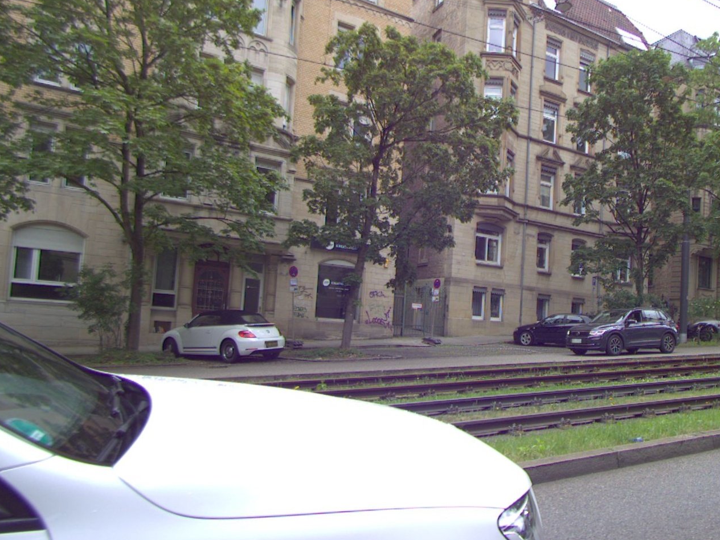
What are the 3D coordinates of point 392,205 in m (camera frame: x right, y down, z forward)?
(1.30, -2.35, 21.52)

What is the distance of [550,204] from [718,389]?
21.4 meters

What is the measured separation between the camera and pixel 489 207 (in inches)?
1059

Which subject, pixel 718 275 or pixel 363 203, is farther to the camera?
pixel 718 275

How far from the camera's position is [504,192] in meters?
27.0

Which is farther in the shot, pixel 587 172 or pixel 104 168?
pixel 587 172

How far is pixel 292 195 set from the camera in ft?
77.8

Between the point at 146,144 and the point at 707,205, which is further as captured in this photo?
the point at 707,205

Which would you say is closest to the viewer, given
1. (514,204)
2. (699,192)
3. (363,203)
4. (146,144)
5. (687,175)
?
(146,144)

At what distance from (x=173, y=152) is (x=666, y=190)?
695 inches

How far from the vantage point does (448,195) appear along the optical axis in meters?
17.4

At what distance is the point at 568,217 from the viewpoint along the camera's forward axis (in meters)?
29.7

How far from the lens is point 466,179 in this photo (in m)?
17.6

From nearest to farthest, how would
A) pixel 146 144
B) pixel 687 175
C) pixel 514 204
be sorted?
pixel 146 144, pixel 687 175, pixel 514 204

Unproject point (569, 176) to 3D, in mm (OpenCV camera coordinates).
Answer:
(9544, -4123, 24686)

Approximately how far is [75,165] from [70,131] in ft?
3.29

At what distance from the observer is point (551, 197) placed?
29.4 m

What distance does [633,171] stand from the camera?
77.5ft

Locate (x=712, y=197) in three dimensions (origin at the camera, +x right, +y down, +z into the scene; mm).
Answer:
(19383, -3916, 28804)

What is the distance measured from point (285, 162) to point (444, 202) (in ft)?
25.5

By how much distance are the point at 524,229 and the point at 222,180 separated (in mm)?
17288

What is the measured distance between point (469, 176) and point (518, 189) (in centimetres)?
1184

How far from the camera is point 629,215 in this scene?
25658 millimetres
